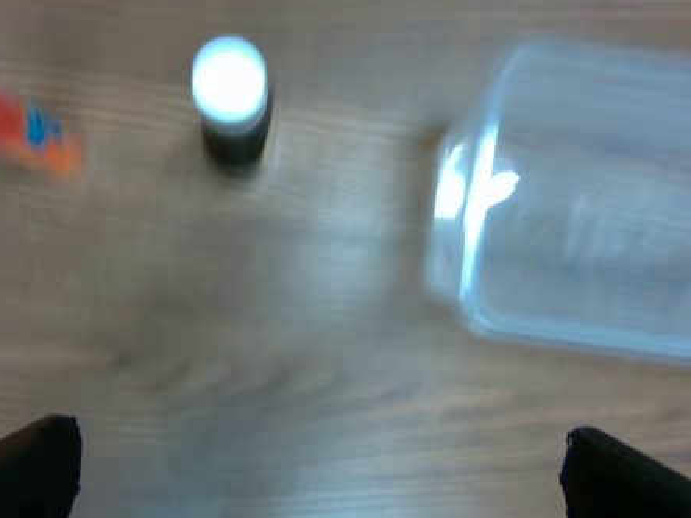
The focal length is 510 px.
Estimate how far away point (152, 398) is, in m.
0.30
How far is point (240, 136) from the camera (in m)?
0.22
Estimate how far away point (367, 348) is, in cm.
31.4
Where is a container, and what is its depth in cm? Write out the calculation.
Location: (624, 231)
Opposite edges: (617, 353), (652, 54)
Span in the image = √((652 - 617)² + (353 - 54)²) = 301 px
Actual span ≈ 19.5 cm
Depth = focal length · actual span / span in the image = 510 · 19.5 / 301 = 33.0 cm
